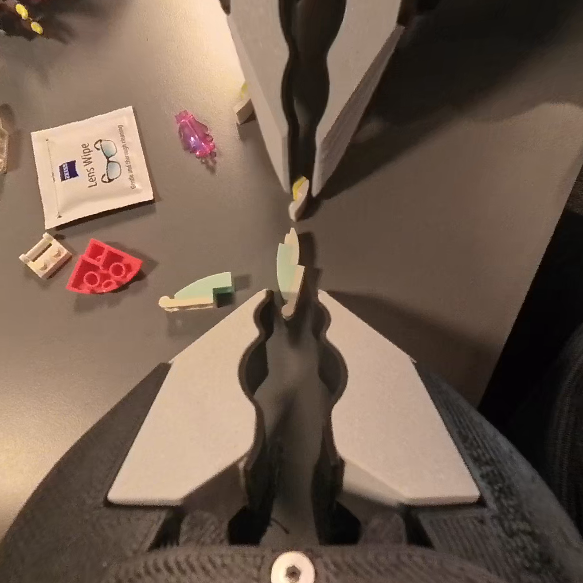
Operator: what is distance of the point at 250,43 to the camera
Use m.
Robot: 0.143 m.
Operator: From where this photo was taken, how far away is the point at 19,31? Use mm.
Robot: 208 mm.
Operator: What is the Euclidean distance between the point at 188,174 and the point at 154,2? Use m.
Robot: 0.107 m.
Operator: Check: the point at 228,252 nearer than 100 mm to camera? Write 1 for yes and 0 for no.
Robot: 0
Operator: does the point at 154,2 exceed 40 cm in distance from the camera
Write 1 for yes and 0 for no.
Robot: 0
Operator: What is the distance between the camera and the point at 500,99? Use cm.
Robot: 18.4 cm.
